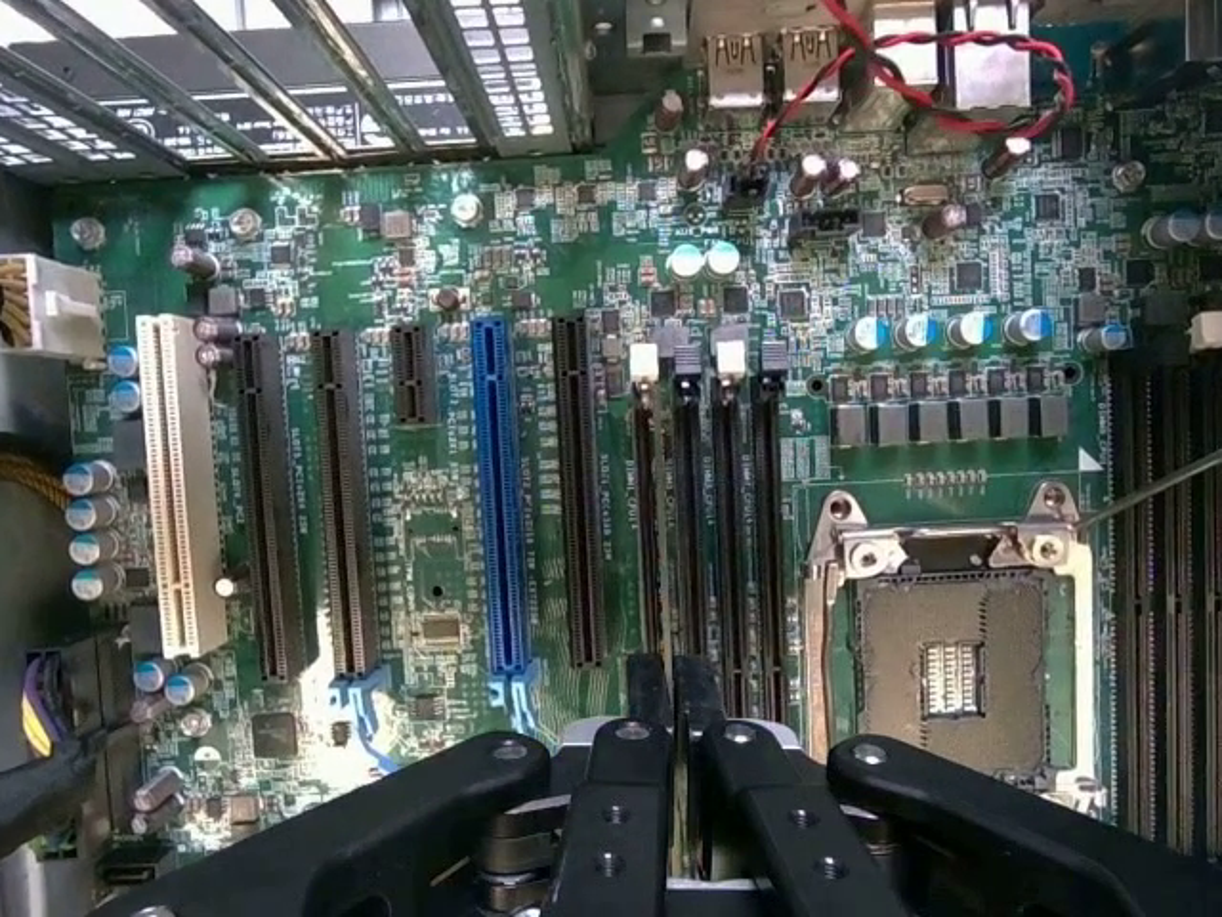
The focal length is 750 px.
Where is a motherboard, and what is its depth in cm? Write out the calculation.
Position in the image: (461, 438)
Opposite edges: (119, 481), (1113, 439)
Size in pixels = sqrt((1113 - 119)**2 + (481 - 439)**2) = 995 px
Physical size ~ 26.5 cm
Depth = focal length * physical size / size in pixels = 750 * 26.5 / 995 = 20.0 cm
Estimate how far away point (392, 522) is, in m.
0.20
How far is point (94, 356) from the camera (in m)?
0.20
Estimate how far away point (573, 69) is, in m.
0.15
